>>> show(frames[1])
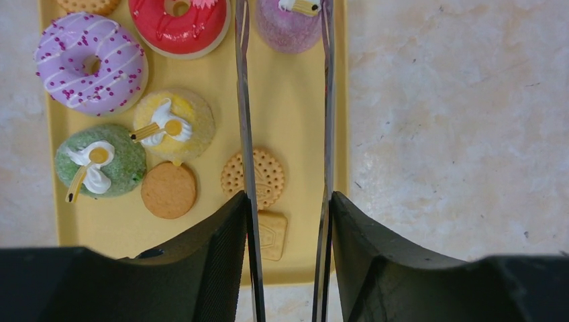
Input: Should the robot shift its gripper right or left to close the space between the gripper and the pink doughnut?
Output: left
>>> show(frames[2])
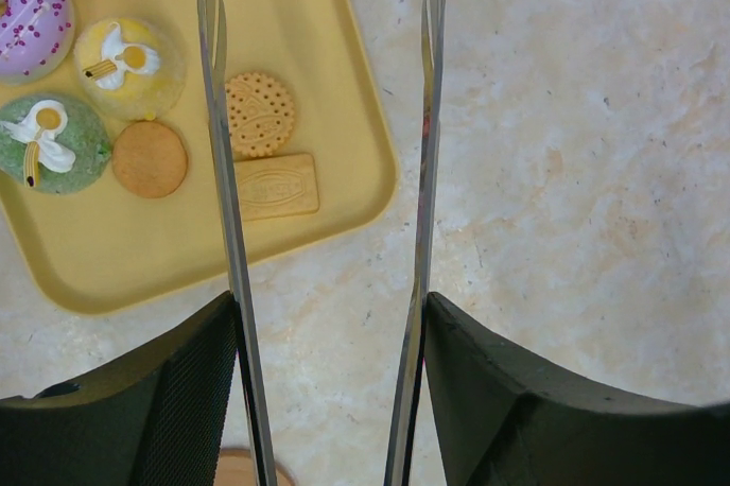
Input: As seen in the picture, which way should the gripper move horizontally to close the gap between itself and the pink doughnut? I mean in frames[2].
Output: left
